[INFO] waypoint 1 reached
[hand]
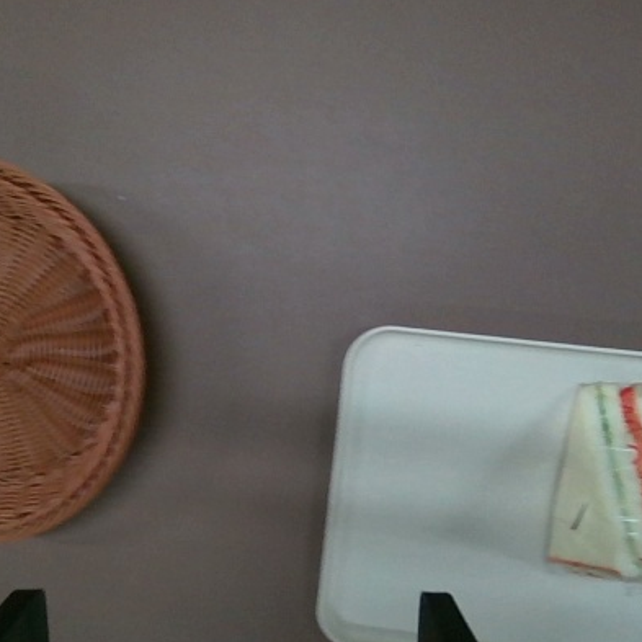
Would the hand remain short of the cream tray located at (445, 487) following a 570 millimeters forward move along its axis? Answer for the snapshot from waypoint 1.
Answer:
nope
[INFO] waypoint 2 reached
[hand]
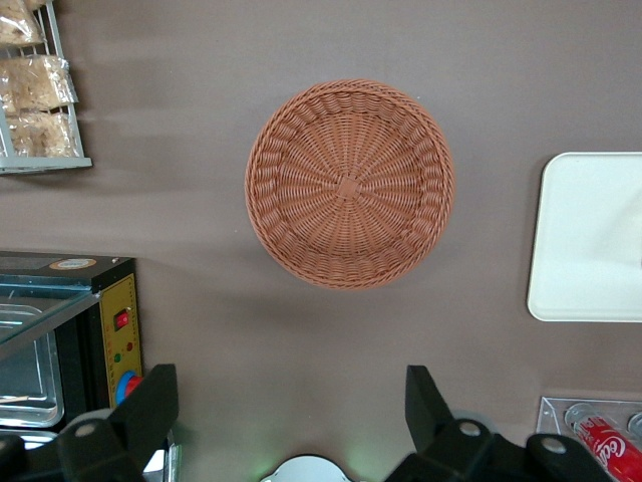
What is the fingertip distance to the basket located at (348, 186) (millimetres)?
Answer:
The basket located at (348, 186) lies roughly 447 millimeters from the fingertips.
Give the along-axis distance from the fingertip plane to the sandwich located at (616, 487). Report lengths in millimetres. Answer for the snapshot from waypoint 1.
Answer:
The approach depth from the fingertips to the sandwich located at (616, 487) is about 283 millimeters.
